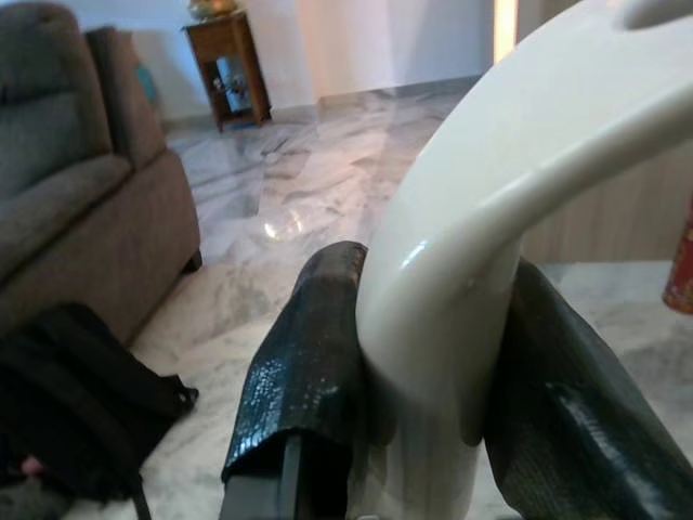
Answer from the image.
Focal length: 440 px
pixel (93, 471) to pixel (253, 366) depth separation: 842 mm
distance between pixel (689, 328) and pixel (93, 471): 1338 mm
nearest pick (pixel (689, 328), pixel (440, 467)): pixel (440, 467)
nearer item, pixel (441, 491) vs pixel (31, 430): pixel (441, 491)
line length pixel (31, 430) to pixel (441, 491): 1042 mm
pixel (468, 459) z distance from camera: 76 mm
